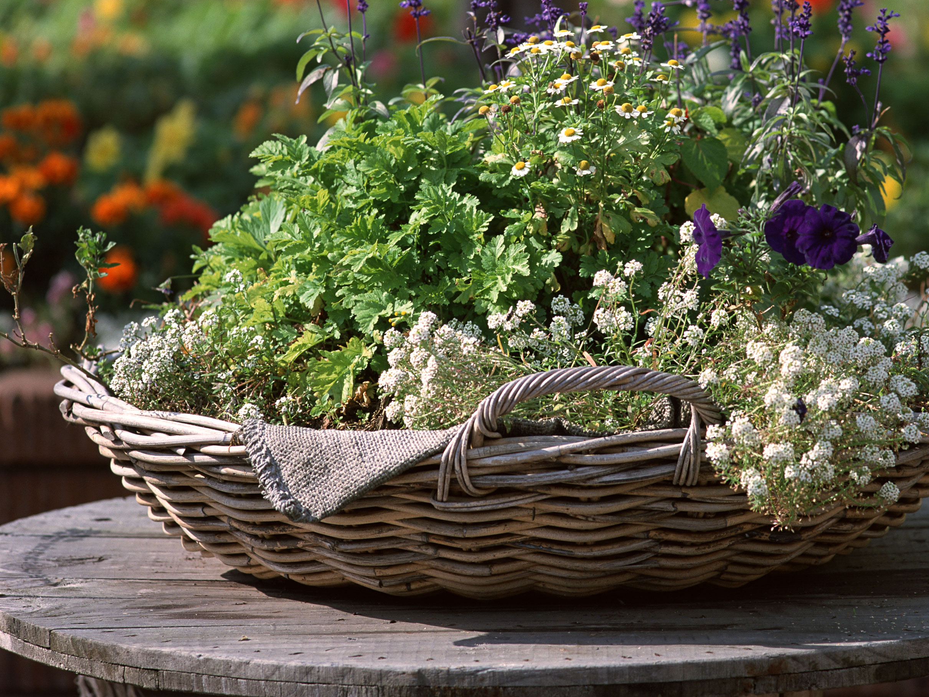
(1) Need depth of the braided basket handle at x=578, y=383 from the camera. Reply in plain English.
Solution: Its depth is about 111.8 cm.
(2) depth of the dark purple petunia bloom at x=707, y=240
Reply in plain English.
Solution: Around 119.2 cm.
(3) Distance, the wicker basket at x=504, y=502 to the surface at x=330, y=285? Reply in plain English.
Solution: I get 27.7 cm.
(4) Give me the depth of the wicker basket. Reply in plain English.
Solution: Approximately 113.9 cm.
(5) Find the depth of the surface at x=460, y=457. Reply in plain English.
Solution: Somewhere near 112.2 cm.
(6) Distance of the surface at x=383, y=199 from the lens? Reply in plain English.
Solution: I'd estimate 133.7 cm.
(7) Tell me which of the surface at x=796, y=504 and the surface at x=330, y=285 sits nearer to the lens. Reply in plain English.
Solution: The surface at x=796, y=504 sits closer.
